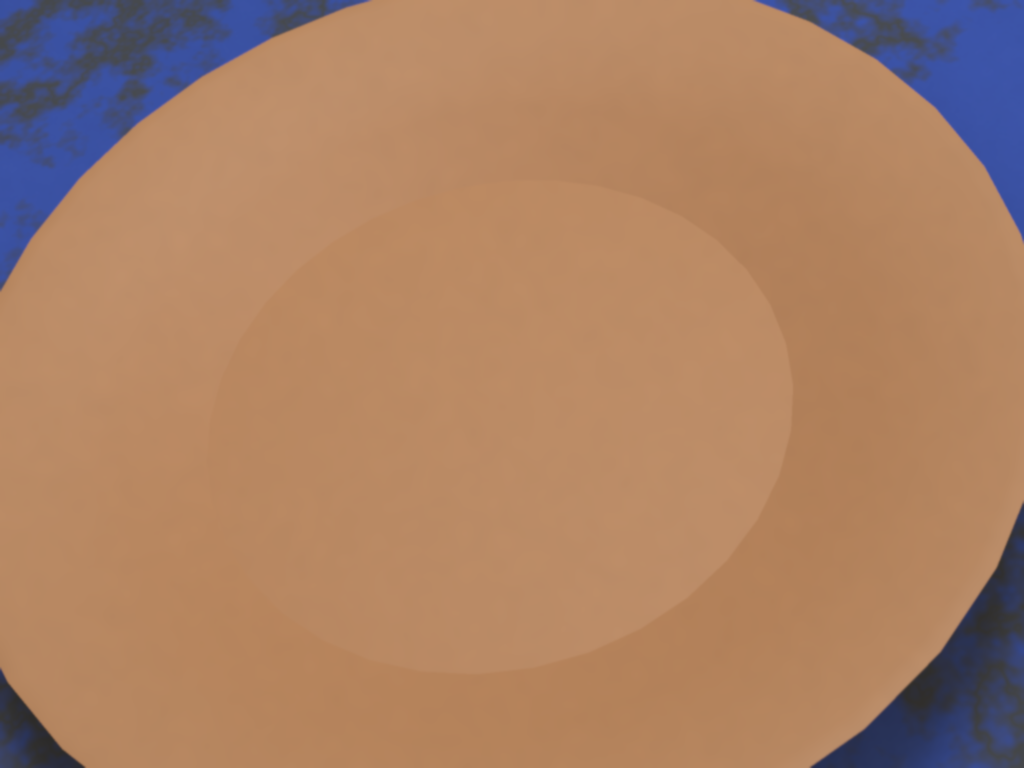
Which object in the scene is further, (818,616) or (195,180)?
(195,180)

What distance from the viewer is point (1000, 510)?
0.822ft

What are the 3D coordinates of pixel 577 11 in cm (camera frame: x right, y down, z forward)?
(1.3, -7.2, 33.0)

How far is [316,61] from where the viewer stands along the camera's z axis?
33.4 cm

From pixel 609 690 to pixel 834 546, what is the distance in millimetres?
41

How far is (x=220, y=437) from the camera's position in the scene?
303mm

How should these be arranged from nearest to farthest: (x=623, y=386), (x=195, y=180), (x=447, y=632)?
(x=447, y=632)
(x=623, y=386)
(x=195, y=180)

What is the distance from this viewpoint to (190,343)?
31.2cm

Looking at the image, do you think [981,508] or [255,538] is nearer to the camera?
[981,508]

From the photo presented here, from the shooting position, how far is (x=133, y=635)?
0.271 metres

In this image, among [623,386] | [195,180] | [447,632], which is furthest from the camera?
[195,180]

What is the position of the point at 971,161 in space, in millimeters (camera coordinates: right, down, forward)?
(78, -38, 289)

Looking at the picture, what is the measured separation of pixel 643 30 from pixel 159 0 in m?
0.119

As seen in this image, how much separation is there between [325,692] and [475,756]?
28 millimetres

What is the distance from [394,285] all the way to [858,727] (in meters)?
0.125

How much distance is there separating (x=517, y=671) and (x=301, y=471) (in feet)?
0.183

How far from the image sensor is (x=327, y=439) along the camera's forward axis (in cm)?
29.9

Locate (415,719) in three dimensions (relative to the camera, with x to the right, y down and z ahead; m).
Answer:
(-0.015, 0.051, 0.260)

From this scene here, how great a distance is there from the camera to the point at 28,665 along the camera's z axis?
0.263 metres

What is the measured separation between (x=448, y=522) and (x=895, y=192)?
0.095 meters

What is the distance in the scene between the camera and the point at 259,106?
0.331 metres

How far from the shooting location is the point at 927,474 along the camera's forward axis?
0.263m

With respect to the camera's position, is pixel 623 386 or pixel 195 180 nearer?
pixel 623 386
